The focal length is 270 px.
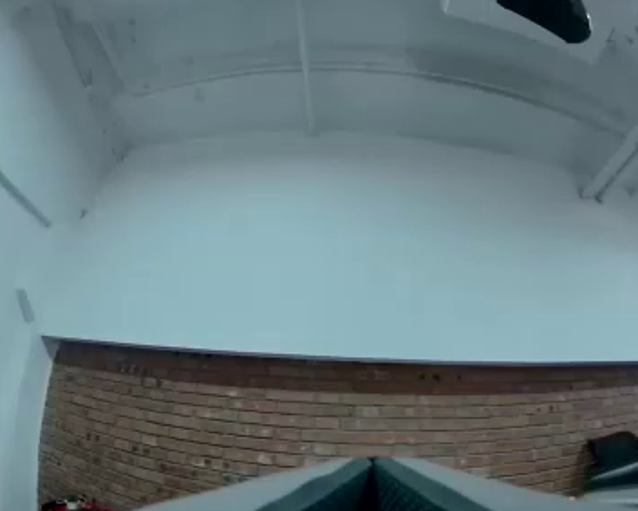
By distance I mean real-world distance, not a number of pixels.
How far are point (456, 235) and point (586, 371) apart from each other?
1106 millimetres

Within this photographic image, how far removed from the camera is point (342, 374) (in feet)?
3.812

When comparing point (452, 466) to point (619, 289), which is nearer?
point (452, 466)

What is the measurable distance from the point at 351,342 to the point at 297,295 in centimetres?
33.9

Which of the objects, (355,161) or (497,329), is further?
(355,161)

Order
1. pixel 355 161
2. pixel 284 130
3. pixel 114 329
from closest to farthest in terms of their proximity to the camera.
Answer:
pixel 114 329, pixel 355 161, pixel 284 130

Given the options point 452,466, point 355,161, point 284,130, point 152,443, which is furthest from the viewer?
point 284,130

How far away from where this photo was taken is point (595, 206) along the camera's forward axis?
4.975 feet

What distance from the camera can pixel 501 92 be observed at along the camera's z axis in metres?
1.512

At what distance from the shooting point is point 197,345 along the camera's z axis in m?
1.180

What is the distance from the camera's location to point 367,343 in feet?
3.603

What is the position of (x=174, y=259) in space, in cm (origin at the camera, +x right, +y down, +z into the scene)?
(-79.7, -0.6, 148.3)

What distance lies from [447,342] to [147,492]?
1615 millimetres

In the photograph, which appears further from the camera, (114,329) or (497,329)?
(114,329)

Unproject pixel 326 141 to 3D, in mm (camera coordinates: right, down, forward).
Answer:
(36, -805, 1949)

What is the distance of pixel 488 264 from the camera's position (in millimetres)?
1272

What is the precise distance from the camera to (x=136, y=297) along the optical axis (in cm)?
137.6

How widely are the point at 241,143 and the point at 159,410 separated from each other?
180.1cm

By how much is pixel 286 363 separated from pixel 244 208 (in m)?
0.920

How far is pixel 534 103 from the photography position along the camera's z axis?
1480 mm

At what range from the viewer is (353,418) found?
1038 millimetres

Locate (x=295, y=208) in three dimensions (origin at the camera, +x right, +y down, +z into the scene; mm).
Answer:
(-133, -265, 1587)

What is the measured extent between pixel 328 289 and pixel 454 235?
75.7 cm
